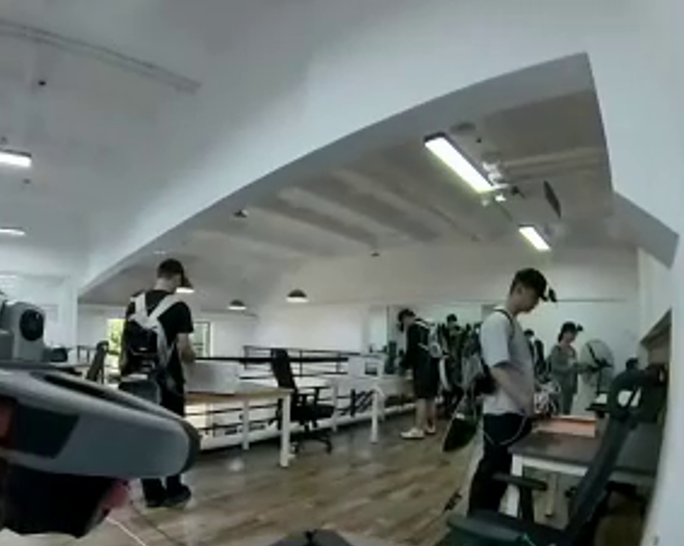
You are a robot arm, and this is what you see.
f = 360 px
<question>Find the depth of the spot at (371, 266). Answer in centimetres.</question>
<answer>564.1</answer>
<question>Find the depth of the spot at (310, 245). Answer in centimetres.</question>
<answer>557.6</answer>
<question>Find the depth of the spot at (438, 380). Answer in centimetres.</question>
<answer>415.9</answer>
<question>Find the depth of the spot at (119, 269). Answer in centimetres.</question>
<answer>456.0</answer>
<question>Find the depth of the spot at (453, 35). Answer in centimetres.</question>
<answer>140.8</answer>
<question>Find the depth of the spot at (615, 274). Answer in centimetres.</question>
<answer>502.1</answer>
